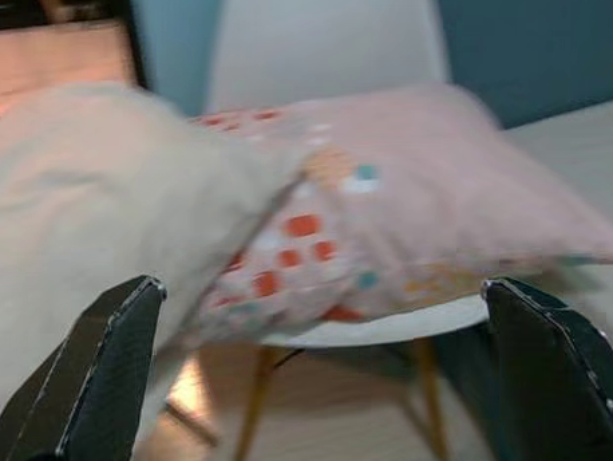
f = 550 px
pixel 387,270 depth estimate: 0.624 meters
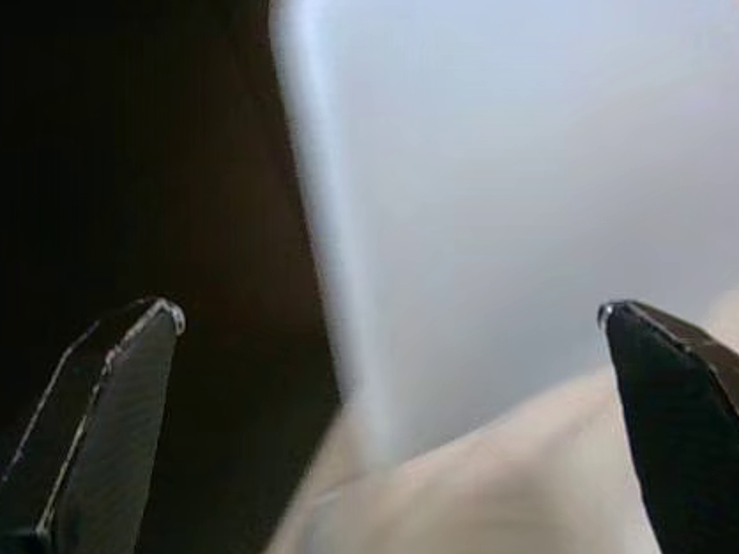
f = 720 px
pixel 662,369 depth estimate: 0.098 meters
